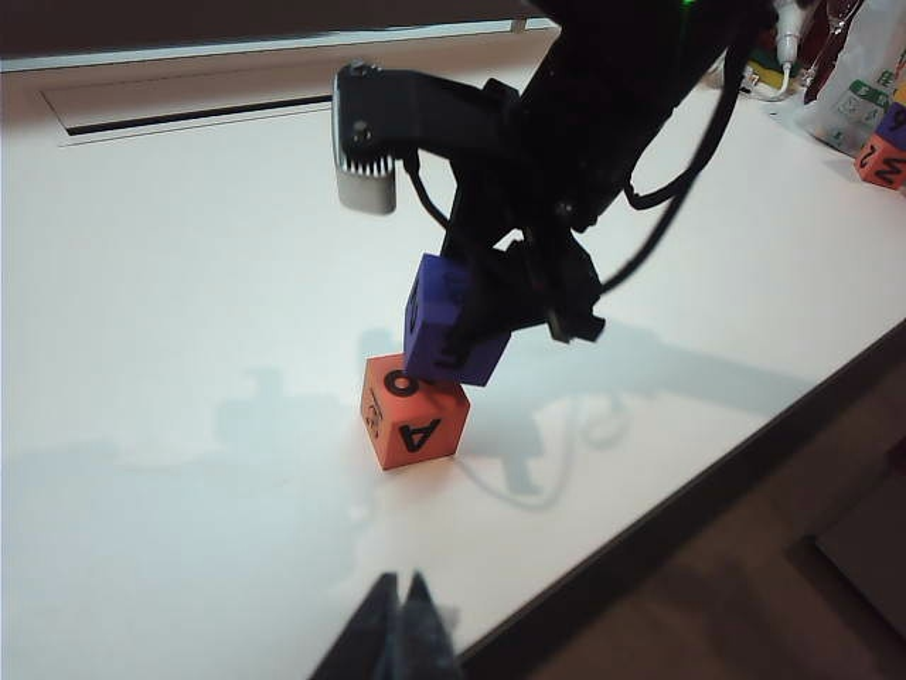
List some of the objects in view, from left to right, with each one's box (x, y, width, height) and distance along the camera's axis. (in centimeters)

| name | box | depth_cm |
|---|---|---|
| orange cube | [361, 354, 109, 116] | 37.4 |
| white plastic bag | [800, 0, 106, 156] | 93.6 |

